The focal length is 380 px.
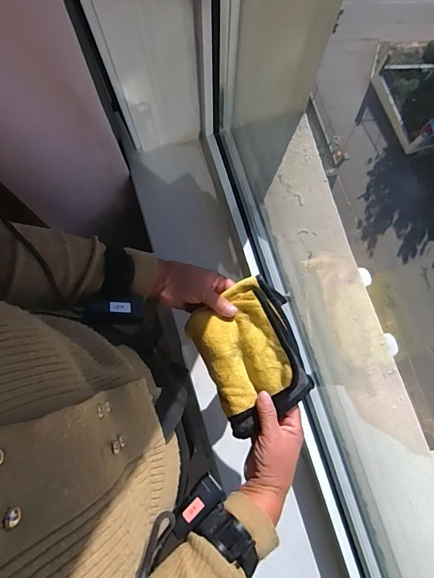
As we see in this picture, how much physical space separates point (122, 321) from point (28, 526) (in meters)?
0.277

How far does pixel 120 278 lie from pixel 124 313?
0.044m

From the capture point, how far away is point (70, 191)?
2.331 feet

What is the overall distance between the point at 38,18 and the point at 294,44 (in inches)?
13.23

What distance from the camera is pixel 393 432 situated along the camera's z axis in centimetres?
63.7

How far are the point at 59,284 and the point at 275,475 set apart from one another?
0.325 metres

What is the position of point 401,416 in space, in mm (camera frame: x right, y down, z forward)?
(311, 215, 646)

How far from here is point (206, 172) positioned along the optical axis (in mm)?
679

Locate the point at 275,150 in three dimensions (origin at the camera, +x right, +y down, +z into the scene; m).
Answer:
(0.108, -0.256, 0.708)

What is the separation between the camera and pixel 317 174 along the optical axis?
2.386ft

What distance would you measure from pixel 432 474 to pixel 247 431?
350mm

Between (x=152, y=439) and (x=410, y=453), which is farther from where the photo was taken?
(x=410, y=453)

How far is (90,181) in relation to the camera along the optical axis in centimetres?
70.3

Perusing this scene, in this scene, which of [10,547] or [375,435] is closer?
[10,547]

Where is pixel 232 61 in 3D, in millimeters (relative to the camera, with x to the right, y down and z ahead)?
(23, -327, 550)

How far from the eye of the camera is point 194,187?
68.3 cm

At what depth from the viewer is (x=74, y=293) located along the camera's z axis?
430 mm

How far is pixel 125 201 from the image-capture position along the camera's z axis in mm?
737

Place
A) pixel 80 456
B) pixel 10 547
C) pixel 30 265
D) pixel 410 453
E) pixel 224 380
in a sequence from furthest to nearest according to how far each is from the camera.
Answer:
pixel 410 453, pixel 224 380, pixel 30 265, pixel 80 456, pixel 10 547

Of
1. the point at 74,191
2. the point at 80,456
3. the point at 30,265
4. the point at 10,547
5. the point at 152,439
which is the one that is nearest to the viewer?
the point at 10,547

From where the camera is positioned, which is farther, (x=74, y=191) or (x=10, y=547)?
(x=74, y=191)

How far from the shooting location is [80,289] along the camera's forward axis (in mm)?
433

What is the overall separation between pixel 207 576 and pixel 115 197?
609 millimetres
